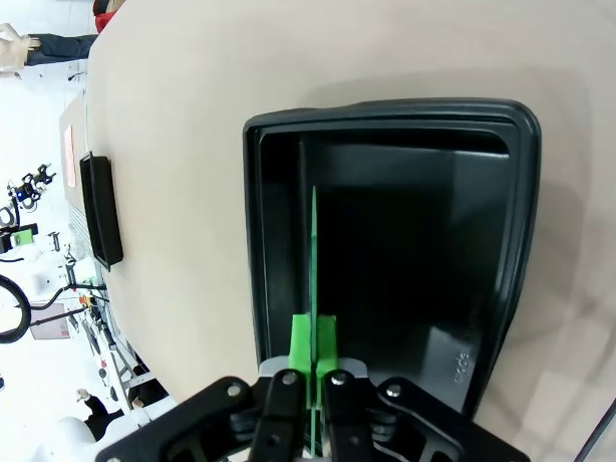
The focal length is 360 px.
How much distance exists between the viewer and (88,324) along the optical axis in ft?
6.323

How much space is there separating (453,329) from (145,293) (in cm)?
43.5

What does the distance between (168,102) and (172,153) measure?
1.92 inches

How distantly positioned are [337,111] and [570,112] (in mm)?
87

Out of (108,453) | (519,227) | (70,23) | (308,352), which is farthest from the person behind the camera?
(70,23)

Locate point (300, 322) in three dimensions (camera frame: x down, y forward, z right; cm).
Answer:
(3.7, 14.0, -0.3)

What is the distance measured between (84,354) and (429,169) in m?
3.305

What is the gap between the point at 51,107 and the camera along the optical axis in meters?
2.340

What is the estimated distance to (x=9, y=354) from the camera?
2078mm

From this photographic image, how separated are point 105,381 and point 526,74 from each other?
2527 millimetres

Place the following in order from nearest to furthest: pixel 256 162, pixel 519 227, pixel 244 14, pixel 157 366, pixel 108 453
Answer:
pixel 108 453
pixel 519 227
pixel 256 162
pixel 244 14
pixel 157 366

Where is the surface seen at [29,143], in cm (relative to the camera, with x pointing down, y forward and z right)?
(-74.1, 226.5, -229.9)

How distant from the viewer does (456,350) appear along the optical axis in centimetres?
14.2

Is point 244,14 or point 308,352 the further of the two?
point 244,14

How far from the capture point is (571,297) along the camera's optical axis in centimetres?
10.5

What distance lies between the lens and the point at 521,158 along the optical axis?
0.290 feet

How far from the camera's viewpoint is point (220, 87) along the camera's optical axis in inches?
9.38

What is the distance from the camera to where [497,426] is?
0.132 meters

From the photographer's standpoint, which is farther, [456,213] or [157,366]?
[157,366]

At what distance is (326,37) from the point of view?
164 millimetres

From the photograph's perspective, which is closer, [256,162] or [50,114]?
[256,162]

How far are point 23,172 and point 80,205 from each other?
1.387 m

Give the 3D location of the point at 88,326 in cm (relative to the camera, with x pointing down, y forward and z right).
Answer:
(60.3, 193.1, -139.8)
